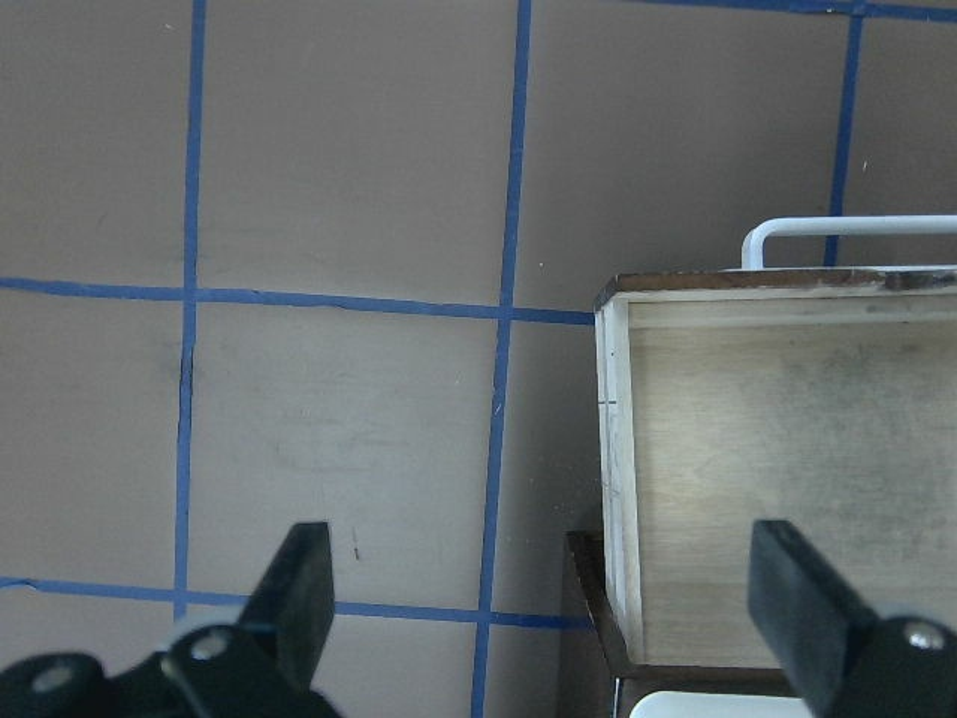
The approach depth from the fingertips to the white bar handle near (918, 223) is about 257 mm.
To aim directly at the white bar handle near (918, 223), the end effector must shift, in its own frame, up.
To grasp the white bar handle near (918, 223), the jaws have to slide right.
